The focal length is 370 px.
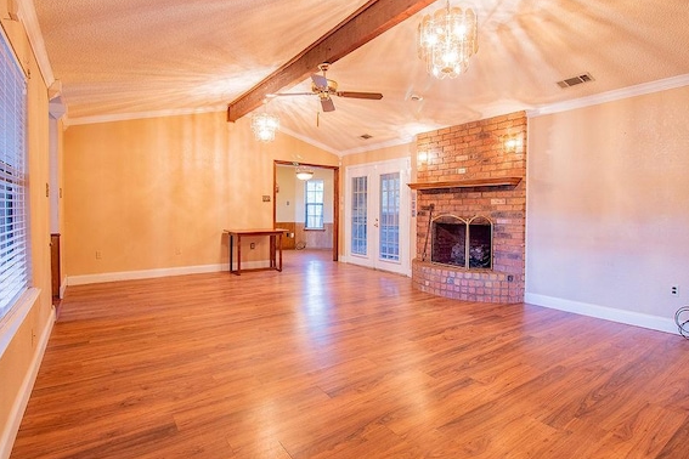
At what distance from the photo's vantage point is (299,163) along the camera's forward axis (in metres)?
7.63

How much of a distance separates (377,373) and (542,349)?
1524mm

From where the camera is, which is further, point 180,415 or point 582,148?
point 582,148

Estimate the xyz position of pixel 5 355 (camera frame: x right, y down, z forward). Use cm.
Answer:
(-161, 60, 179)

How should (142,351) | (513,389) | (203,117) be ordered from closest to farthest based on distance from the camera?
(513,389) → (142,351) → (203,117)

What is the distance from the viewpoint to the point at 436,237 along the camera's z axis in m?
5.81

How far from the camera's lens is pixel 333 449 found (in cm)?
184

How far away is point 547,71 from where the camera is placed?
3.68 m

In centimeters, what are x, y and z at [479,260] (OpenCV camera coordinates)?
(190, 44, 523)

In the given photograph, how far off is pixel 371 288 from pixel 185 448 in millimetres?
3876

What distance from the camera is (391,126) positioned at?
20.2 feet

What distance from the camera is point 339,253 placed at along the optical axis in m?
8.31

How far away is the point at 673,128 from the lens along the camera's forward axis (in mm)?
3590

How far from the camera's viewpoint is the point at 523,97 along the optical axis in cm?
434

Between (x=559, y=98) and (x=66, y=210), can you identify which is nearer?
(x=559, y=98)

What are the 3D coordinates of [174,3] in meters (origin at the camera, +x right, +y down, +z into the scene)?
(-1.13, -1.51, 2.47)

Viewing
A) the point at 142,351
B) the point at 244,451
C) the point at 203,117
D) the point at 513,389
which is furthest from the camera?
the point at 203,117

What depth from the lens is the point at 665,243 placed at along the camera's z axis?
144 inches

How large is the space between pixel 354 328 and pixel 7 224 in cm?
271

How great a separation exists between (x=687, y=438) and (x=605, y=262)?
249 cm

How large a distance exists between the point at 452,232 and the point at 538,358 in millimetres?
2896

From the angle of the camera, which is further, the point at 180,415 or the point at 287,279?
the point at 287,279

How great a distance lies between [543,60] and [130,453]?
4310 mm
